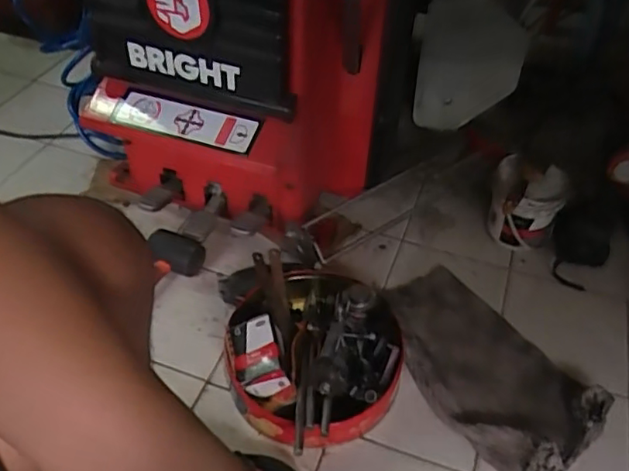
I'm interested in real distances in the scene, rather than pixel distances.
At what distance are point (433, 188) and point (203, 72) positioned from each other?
0.471 m

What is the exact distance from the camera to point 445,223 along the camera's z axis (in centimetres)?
111.3

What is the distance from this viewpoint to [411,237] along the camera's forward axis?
1.079m

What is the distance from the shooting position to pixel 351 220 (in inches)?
43.93

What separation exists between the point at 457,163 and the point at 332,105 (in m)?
0.251

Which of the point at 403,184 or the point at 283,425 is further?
the point at 403,184

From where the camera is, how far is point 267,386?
2.631 feet

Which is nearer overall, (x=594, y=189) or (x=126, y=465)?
(x=126, y=465)

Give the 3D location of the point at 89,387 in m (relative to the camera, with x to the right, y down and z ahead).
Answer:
(-0.107, 0.073, 0.283)

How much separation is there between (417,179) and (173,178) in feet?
1.460

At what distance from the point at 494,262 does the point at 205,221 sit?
52.9 centimetres

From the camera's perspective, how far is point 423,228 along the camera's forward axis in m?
1.117

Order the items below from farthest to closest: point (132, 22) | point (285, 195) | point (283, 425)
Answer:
point (285, 195) → point (132, 22) → point (283, 425)

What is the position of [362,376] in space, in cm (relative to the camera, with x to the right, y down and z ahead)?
(6.7, 19.6, 82.1)

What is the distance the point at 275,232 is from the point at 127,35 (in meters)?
0.406

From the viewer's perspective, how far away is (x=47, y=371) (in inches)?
10.94

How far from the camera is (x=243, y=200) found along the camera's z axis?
41.19 inches

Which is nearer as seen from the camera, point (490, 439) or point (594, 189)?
point (490, 439)

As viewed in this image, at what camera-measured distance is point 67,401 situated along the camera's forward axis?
0.278 meters

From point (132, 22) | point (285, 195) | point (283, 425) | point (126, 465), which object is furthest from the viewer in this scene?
point (285, 195)

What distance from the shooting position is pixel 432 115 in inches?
40.91

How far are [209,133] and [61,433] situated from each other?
668mm

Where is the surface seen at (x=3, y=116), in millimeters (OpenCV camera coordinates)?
(-708, -271, 1347)
